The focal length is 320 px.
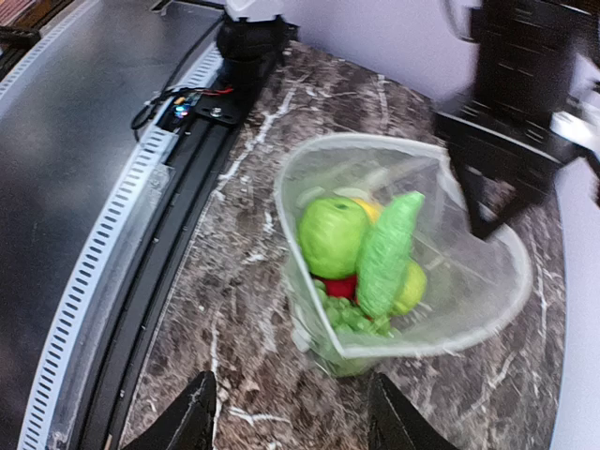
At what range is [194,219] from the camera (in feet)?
1.285

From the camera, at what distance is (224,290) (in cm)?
36.8

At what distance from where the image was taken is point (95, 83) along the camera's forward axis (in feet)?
1.413

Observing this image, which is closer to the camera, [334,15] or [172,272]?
[172,272]

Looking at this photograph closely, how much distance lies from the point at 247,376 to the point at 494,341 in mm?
381

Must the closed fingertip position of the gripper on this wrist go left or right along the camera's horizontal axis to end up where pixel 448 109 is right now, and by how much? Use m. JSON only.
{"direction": "right", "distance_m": 0.072}

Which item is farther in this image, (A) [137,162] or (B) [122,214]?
(A) [137,162]

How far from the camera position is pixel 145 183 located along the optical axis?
0.391 m

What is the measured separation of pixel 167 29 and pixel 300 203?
48.5 centimetres

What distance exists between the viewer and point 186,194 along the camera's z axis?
0.401m

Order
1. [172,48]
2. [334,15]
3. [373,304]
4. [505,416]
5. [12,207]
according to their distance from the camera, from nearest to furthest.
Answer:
[373,304] < [12,207] < [505,416] < [172,48] < [334,15]

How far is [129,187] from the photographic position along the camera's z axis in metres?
0.385

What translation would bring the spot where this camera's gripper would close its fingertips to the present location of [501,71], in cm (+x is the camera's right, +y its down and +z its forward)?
(9.3, -12.1, 1.8)

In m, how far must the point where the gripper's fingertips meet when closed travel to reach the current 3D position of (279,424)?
0.290

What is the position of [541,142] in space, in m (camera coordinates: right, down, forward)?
(0.105, -0.035, 0.104)

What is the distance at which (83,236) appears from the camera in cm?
34.7

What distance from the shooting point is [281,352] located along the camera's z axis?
35.5cm

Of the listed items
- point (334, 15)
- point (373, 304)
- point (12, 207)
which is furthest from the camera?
point (334, 15)

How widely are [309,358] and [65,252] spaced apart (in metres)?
0.332

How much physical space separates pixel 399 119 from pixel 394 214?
36.0 centimetres

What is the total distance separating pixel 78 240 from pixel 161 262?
4.63 inches

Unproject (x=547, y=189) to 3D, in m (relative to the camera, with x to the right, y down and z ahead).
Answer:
(0.107, -0.015, 0.105)

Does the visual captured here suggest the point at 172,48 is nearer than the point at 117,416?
No

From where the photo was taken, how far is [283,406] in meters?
0.331

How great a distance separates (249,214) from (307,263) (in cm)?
14.4

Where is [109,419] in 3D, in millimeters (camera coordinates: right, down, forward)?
(-209, 222, 281)

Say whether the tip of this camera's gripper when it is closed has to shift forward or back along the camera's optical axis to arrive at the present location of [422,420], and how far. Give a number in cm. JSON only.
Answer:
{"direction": "back", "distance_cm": 3.0}
